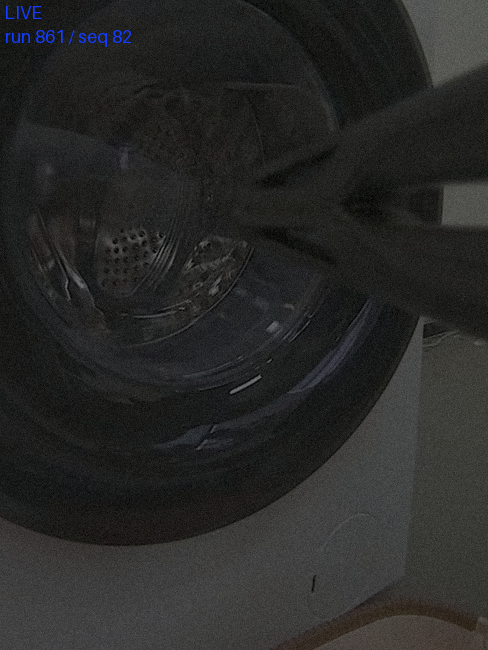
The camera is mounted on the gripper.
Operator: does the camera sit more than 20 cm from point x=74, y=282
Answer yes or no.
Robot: Yes.
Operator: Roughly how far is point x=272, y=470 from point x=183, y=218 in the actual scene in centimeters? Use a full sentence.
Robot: The distance of point x=272, y=470 from point x=183, y=218 is about 20.3 cm.
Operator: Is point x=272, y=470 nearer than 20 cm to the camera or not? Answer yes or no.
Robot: No.
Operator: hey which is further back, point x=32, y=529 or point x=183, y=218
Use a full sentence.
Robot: Of point x=32, y=529 and point x=183, y=218, the one farther from the camera is point x=183, y=218.
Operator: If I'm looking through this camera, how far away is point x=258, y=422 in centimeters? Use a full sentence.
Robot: Point x=258, y=422 appears at a camera distance of 44.9 cm.
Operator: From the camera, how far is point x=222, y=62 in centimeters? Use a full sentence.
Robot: From the viewpoint of this photo, point x=222, y=62 is 40.9 cm away.
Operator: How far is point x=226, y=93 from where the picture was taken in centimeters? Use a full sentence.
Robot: Relative to the camera, point x=226, y=93 sits at a depth of 43.2 cm.
